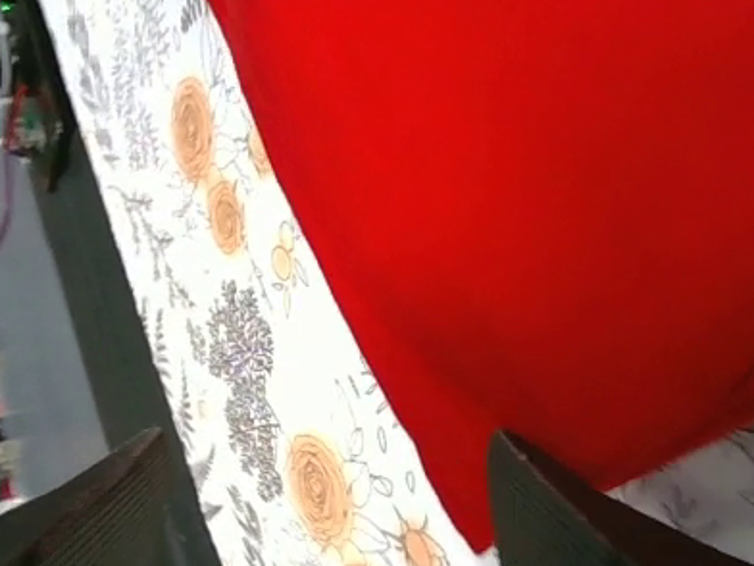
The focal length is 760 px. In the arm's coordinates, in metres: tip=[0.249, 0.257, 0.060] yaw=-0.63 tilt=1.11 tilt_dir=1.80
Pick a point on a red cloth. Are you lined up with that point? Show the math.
Red cloth: pixel (604, 133)
Where the gripper would land if it went straight down: (465, 413)
Offset right in the picture ≈ 0.034 m
Offset up in the picture ≈ 0.060 m
Picture right, in the arm's axes = (cos(yaw), sin(yaw)) = (cos(-0.63), sin(-0.63)) = (0.808, -0.589)
Picture up, in the arm's axes = (-sin(yaw), cos(yaw)) = (0.589, 0.808)
Move = offset right × picture right + offset up × picture up = 0.034 × (0.808, -0.589) + 0.060 × (0.589, 0.808) = (0.063, 0.028) m
Target = tip + move = (0.249, 0.257) + (0.063, 0.028) = (0.312, 0.285) m
Length of the move = √(0.063² + 0.028²) = 0.069 m
Lined up (within 0.02 m)? 0.069 ≥ 0.02, so no
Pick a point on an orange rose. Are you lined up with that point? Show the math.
Orange rose: pixel (314, 466)
Where the gripper would land if it went straight down: (465, 413)
Offset right in the picture ≈ -0.086 m
Offset up in the picture ≈ -0.045 m
Picture right, in the arm's axes = (cos(yaw), sin(yaw)) = (cos(-0.63), sin(-0.63)) = (0.808, -0.589)
Picture up, in the arm's axes = (-sin(yaw), cos(yaw)) = (0.589, 0.808)
Move = offset right × picture right + offset up × picture up = -0.086 × (0.808, -0.589) + (-0.045) × (0.589, 0.808) = (-0.096, 0.014) m
Target = tip + move = (0.249, 0.257) + (-0.096, 0.014) = (0.153, 0.271) m
Length of the move = √((-0.096)² + 0.014²) = 0.097 m
Lined up (within 0.02 m)? 0.097 ≥ 0.02, so no
